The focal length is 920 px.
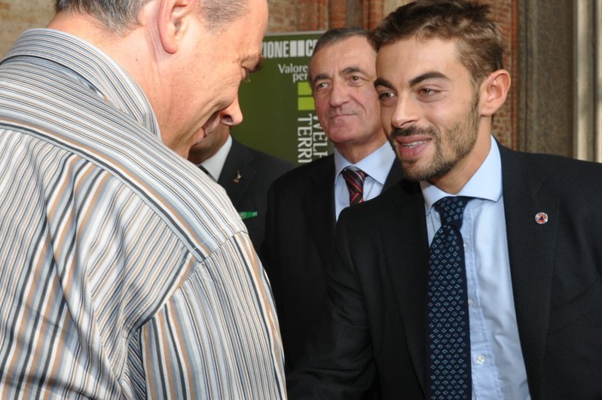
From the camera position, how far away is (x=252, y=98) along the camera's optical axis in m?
7.74

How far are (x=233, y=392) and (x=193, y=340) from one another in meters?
0.08

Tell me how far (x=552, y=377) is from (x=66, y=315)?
4.62 ft

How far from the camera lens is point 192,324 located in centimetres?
104

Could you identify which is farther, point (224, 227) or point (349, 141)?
point (349, 141)

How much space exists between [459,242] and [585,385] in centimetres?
44

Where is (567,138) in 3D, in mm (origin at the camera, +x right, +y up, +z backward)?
(2275, 523, -7906)

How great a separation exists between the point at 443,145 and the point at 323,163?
1177mm

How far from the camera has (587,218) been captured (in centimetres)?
218

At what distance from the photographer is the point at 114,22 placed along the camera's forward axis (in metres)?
1.31

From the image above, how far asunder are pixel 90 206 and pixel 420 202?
1462 millimetres

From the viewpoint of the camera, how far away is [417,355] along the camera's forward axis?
2232mm

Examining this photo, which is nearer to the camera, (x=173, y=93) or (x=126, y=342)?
(x=126, y=342)

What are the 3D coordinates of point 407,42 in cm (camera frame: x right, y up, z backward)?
(27, 40, -239)

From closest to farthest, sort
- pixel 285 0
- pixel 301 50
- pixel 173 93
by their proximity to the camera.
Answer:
pixel 173 93
pixel 301 50
pixel 285 0

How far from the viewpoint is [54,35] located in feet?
4.21

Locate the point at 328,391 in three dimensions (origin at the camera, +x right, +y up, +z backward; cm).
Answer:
(7, -48, -231)

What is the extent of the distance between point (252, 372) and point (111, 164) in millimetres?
293

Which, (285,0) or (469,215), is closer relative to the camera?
(469,215)

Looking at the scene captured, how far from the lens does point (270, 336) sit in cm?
110

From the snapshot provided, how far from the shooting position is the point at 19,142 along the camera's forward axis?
43.3 inches

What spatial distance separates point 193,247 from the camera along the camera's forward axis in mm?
1046

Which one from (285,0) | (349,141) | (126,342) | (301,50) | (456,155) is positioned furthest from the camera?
(285,0)
